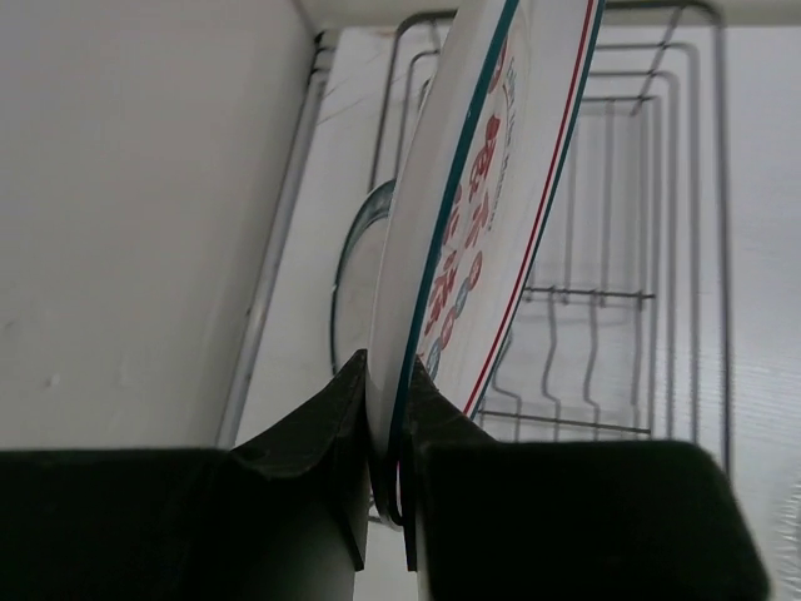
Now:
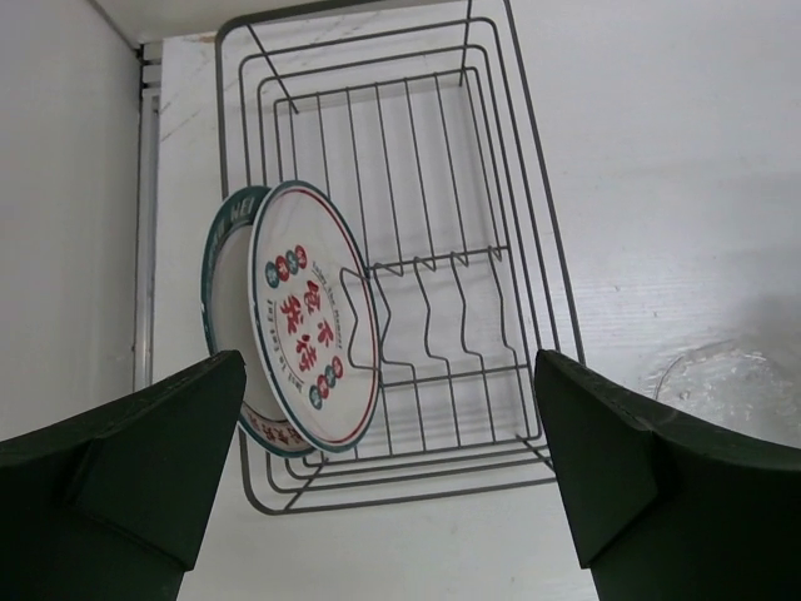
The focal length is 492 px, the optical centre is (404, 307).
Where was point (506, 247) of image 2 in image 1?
[651, 296]
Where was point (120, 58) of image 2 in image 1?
[299, 42]
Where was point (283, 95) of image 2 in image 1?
hidden
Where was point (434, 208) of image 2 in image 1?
[580, 239]
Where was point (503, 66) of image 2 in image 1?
[696, 98]
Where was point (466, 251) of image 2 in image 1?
[604, 291]
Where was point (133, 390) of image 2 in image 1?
[240, 353]
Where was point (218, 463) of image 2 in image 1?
on the gripper
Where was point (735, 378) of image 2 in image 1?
out of view
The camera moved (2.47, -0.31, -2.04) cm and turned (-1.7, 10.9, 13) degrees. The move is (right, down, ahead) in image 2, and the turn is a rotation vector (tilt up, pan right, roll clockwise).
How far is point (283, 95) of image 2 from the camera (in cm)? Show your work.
Match in image 1: hidden, so can't triangulate
Depth by eye ≈ 51.5 cm
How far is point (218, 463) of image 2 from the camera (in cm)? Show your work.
Match in image 1: it moves with the camera, so can't triangulate
Depth by eye ≈ 13.1 cm
